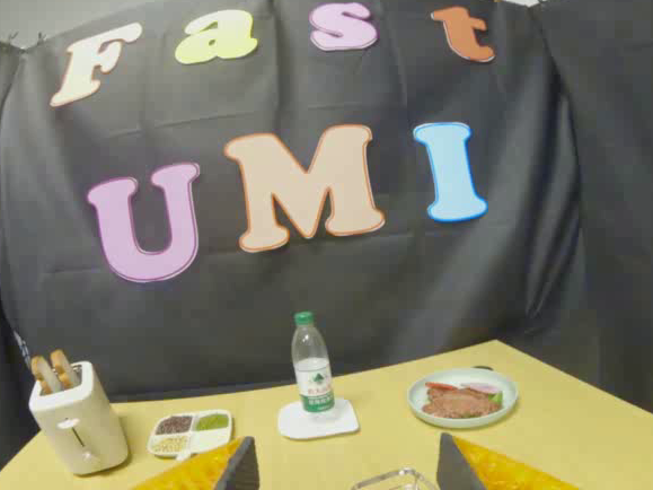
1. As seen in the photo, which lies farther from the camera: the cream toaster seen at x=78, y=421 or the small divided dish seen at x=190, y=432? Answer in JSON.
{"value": "small divided dish"}
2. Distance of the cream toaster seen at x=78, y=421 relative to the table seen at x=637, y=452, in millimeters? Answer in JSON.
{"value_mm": 829}
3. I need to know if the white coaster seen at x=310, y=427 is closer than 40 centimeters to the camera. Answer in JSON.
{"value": false}
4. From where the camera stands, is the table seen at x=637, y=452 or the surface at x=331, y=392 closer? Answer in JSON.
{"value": "table seen at x=637, y=452"}
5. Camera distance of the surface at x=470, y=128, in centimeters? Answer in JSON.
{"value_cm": 88.6}
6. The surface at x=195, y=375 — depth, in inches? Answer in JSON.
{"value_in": 31.7}
